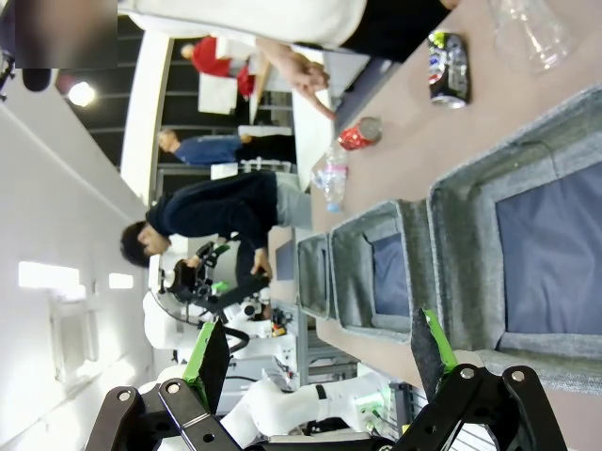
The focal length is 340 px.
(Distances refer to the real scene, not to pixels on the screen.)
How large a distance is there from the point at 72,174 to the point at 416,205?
3206 mm

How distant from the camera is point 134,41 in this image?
214.77 inches

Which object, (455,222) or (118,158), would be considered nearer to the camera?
(455,222)

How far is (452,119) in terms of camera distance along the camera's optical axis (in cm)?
46.0

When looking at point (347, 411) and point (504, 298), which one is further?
point (347, 411)

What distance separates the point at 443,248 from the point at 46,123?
294.4cm

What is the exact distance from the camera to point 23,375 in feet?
5.389

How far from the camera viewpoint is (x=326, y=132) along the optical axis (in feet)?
4.831

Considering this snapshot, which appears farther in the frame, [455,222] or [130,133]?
[130,133]

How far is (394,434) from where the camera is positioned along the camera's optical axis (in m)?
0.850

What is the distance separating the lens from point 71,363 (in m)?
2.387

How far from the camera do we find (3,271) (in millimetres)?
1598

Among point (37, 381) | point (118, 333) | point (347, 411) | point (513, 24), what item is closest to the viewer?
point (513, 24)

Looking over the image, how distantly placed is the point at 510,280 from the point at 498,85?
0.247 m

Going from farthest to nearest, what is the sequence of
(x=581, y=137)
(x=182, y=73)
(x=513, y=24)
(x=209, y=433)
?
(x=182, y=73), (x=513, y=24), (x=581, y=137), (x=209, y=433)

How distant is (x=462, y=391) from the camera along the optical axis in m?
0.084

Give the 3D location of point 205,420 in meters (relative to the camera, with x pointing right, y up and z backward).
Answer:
(-0.026, -0.051, -0.084)

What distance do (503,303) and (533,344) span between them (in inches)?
2.69

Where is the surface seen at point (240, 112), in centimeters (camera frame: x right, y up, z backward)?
(-102.4, 217.2, -575.2)

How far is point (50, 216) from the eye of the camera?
2.294 meters

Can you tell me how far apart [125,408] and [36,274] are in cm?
272.7

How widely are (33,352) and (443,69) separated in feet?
9.020

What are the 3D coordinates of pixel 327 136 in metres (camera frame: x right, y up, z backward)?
(0.129, 0.435, -1.472)
